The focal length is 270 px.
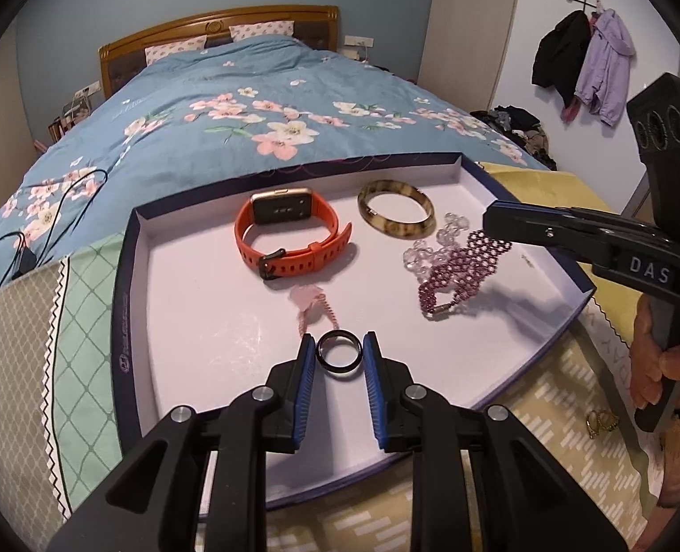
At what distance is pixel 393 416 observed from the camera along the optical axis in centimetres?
7.4

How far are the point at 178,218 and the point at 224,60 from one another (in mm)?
1591

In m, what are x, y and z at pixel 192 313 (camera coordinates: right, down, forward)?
(-0.083, 0.021, 0.138)

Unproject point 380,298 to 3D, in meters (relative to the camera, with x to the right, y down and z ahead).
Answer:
(0.023, 0.013, 0.157)

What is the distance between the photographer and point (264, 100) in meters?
0.591

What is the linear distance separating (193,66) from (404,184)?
5.292 feet

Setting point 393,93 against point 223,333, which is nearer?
point 223,333

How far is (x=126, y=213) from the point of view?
10.59 inches

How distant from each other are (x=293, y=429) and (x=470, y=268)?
0.446ft

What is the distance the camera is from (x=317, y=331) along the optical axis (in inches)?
5.53

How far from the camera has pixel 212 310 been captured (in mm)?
141

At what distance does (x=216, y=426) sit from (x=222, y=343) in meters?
0.068

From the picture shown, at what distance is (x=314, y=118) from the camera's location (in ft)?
1.677

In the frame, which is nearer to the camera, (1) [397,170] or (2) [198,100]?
(1) [397,170]

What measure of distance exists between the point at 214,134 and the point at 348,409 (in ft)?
1.456

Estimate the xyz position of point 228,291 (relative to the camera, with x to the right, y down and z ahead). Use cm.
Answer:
(-6.4, 0.9, 14.9)

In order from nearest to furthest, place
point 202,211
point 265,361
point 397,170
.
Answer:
point 265,361 < point 202,211 < point 397,170

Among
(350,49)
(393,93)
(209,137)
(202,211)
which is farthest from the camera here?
(350,49)

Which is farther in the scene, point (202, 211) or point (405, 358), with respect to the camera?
point (202, 211)

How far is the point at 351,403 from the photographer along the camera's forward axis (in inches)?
4.67

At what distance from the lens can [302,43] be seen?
130.1 centimetres

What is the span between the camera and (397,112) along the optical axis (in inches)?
26.73

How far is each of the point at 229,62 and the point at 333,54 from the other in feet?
2.197
